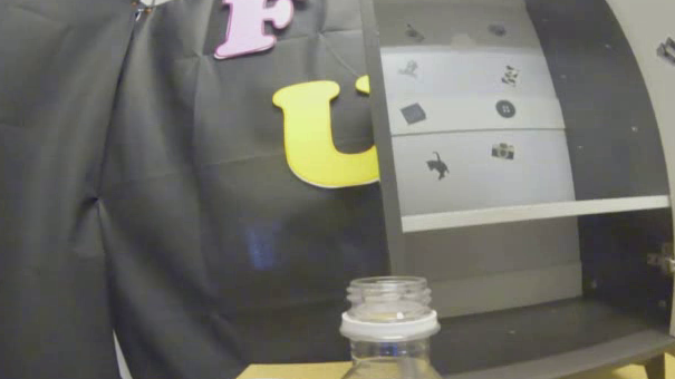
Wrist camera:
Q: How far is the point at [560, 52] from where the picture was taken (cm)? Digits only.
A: 56.1
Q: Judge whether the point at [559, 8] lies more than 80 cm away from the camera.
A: No.
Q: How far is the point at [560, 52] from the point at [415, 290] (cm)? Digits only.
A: 70.7
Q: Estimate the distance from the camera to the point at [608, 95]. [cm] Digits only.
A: 43.3
